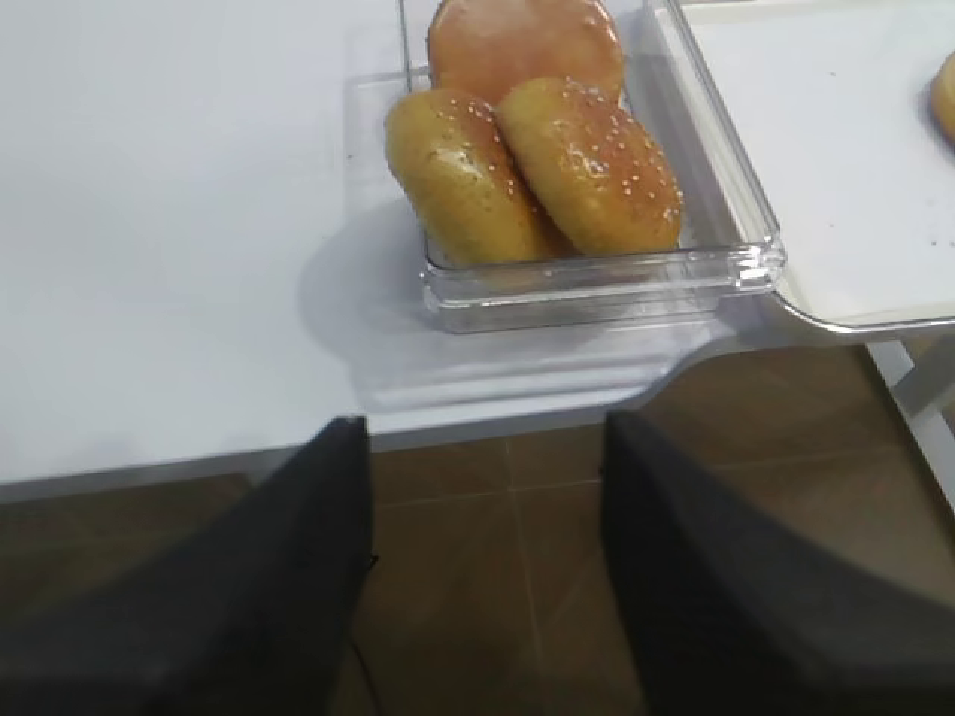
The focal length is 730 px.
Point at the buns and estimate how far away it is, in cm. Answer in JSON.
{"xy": [537, 166], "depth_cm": 25.6}
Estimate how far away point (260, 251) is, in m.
0.335
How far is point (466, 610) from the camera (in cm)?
104.8
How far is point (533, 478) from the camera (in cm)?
113.8
